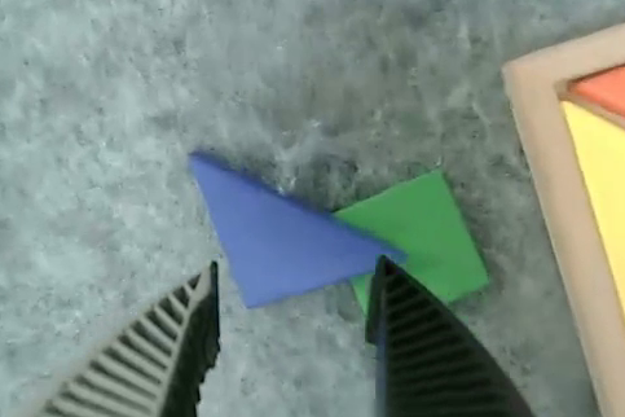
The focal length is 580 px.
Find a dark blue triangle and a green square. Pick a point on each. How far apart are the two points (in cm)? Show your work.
Dark blue triangle: at (286, 249), depth ≈ 16.3 cm
Green square: at (416, 216), depth ≈ 16.5 cm
Gap across the image ≈ 3.8 cm
Depth gap = 16.5 - 16.3 = 0.2 cm
Straight-line distance = sqrt(gap across the image^2 + depth gap^2) = sqrt(3.8^2 + 0.2^2) = 3.8 cm
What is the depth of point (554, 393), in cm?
17.5
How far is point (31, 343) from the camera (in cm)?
18.5
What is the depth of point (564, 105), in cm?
16.2
